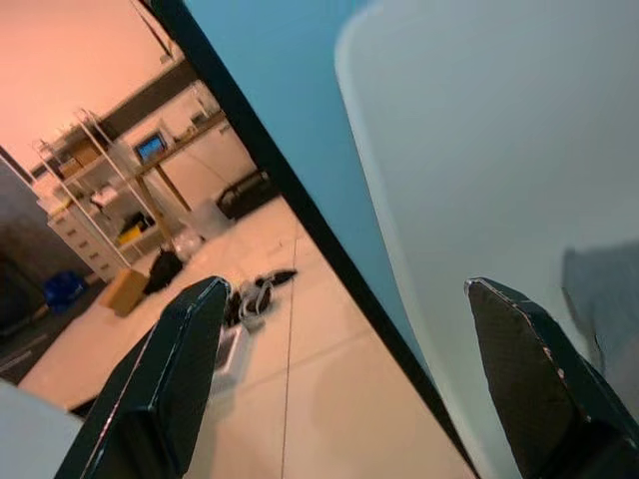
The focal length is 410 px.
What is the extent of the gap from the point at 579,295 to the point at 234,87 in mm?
363

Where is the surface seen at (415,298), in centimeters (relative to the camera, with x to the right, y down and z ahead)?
(7.9, 5.3, 35.1)

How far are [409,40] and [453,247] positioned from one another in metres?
0.178

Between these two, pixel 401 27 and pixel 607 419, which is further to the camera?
pixel 401 27

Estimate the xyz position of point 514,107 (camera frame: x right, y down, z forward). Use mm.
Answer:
(163, -111, 346)

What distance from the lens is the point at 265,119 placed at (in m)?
0.377

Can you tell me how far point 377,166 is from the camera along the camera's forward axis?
1.111ft

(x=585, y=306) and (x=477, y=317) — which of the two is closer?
(x=477, y=317)

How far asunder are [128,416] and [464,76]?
350 millimetres

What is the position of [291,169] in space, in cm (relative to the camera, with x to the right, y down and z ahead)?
(-3.2, -6.7, 40.0)

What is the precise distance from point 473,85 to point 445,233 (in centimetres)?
12.6

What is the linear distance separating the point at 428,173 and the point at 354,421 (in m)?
0.775

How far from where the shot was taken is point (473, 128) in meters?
0.346

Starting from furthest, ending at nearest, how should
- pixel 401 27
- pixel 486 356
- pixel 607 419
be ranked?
pixel 401 27, pixel 486 356, pixel 607 419

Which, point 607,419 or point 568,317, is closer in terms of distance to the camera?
point 607,419

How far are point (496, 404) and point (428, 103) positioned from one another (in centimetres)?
29.0

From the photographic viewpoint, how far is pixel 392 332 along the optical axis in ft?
1.681

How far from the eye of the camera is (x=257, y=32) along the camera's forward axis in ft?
1.125

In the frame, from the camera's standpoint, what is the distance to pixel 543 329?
7.8cm

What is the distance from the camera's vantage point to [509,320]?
8.9 cm

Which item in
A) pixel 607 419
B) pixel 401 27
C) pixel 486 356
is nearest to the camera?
pixel 607 419

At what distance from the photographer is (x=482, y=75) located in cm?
33.8

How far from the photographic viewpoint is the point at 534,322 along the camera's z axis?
8.0cm
